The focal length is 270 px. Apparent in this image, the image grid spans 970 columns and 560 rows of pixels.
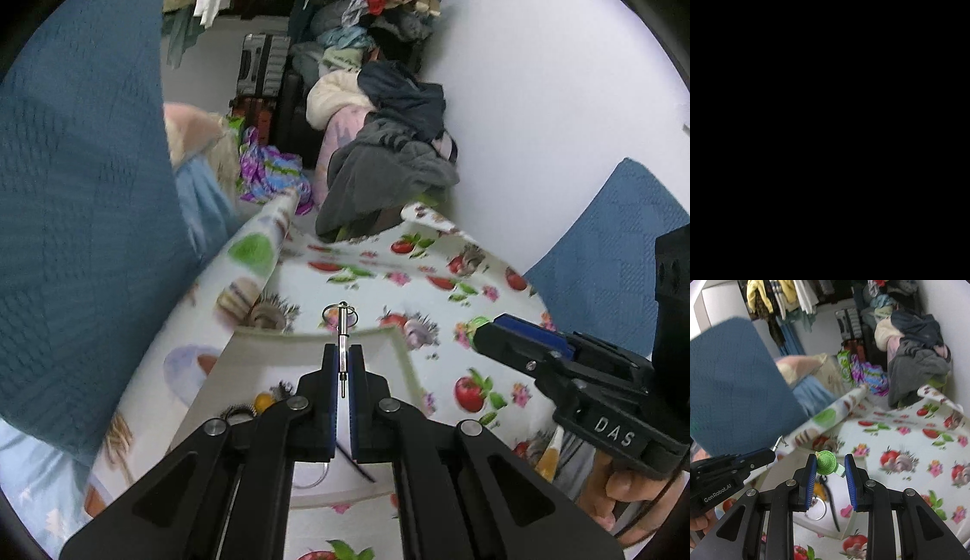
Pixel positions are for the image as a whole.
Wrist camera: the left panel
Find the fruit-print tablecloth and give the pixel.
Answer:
[470, 276]

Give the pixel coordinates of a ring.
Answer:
[341, 326]

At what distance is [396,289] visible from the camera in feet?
1.550

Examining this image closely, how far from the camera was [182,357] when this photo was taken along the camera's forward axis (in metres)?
0.189

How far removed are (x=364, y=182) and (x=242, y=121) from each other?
82.8 cm

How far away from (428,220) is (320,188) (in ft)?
2.341

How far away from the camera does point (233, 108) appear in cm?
115.9

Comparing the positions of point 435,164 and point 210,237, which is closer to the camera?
point 210,237

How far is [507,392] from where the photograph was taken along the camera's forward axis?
390mm

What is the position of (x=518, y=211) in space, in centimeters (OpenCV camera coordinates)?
(53.2, -22.2, 65.1)

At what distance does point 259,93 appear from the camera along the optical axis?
1.132 m

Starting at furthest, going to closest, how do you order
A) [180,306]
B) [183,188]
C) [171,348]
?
[183,188] > [180,306] > [171,348]

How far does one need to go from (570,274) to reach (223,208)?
0.774 m

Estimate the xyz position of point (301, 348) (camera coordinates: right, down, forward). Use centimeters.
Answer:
(-4.6, 7.1, 28.7)

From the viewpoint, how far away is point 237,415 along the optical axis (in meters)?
0.271

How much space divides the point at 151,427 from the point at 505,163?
1.001 metres

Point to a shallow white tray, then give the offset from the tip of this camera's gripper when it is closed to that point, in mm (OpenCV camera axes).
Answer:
[401,358], offset (64, 45, 147)

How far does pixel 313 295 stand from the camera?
16.61 inches

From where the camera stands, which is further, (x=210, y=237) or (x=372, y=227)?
(x=372, y=227)

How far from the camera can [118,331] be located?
185 mm
